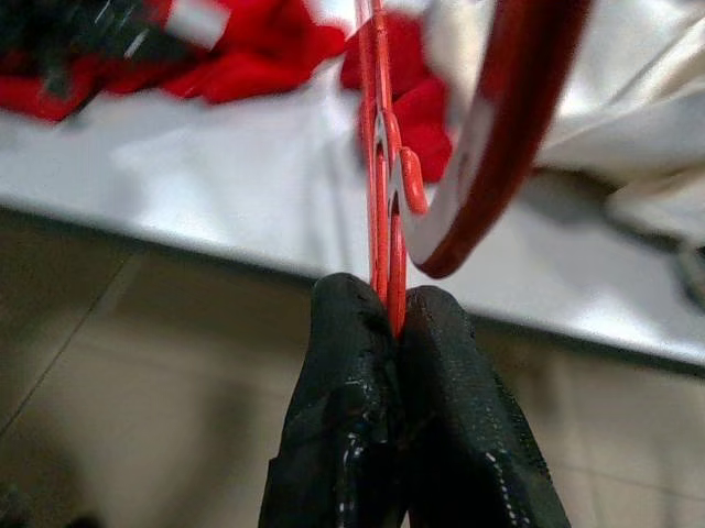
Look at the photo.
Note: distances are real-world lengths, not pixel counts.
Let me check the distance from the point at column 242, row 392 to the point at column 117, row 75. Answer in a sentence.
The 3D distance between the point at column 242, row 392 and the point at column 117, row 75 comes to 29.1 inches.
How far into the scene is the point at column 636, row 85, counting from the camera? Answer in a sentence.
Looking through the camera, the point at column 636, row 85 is about 9.8 inches away.
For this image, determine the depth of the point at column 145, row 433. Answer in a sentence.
From where the picture was taken, the point at column 145, row 433 is about 32.8 inches away.
